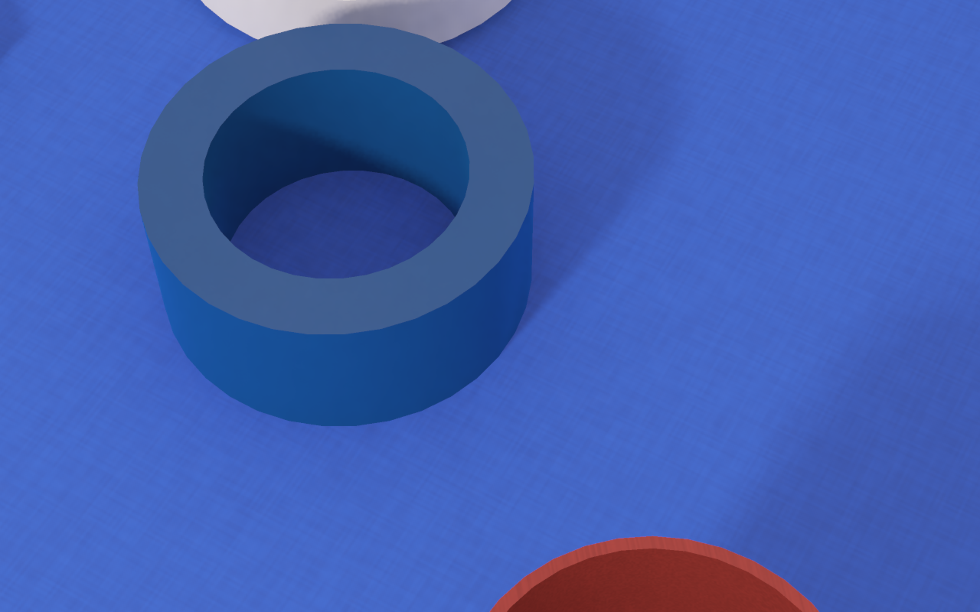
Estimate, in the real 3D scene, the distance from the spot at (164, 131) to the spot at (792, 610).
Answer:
24.2 cm
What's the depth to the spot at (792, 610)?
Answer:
40.3 cm
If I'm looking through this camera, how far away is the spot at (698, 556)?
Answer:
40.8 cm
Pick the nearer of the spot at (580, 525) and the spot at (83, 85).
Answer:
the spot at (580, 525)
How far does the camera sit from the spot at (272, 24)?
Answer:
61.3 cm
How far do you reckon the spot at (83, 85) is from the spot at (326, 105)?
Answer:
9.7 cm
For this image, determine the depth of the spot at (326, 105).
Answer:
57.0 cm
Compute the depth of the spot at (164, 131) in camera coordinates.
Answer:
54.4 cm
